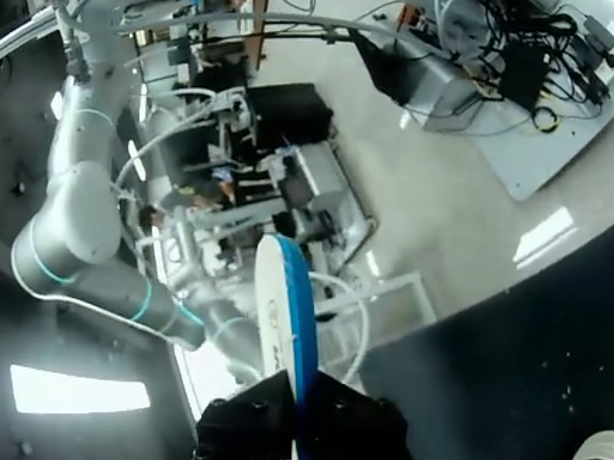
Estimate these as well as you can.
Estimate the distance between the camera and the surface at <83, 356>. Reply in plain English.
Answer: That's 255 centimeters.
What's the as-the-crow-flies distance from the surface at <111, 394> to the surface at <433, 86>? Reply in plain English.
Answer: Roughly 328 centimeters.
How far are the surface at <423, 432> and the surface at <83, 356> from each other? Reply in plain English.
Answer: Estimated: 373 centimeters.
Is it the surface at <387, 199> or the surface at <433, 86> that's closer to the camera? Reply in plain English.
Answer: The surface at <433, 86>, I think.
